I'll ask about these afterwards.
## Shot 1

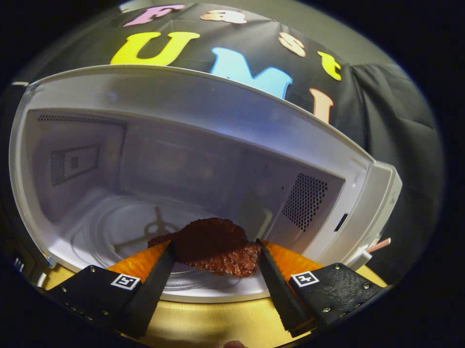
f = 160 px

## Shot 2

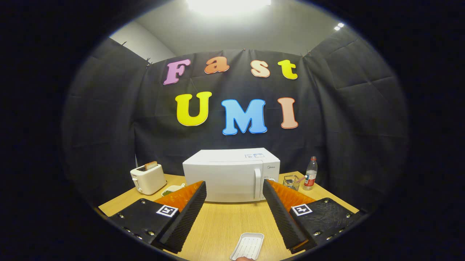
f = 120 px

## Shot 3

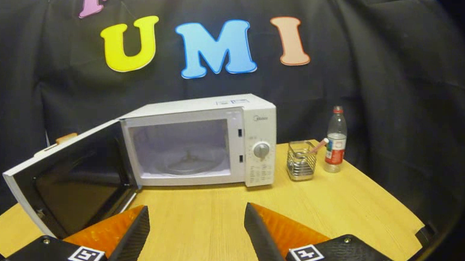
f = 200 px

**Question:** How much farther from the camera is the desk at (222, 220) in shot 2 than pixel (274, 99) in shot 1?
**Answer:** 10.5 in.

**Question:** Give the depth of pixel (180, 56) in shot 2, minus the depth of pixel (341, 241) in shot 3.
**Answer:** 31.4 in.

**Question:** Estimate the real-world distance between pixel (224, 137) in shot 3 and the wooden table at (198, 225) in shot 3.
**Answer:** ~10.0 in.

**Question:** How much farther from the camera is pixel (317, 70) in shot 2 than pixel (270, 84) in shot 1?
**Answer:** 8.2 in.

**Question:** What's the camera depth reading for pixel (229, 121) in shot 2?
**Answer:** ~34.9 in.

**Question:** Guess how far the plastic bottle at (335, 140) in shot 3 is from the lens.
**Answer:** ~19.7 in.

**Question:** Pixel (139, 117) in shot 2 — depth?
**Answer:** ~31.6 in.

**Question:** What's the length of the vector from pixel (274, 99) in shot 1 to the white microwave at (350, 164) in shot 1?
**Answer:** ~2.9 in.

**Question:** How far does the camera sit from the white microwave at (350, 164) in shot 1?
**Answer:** ~3.5 in.

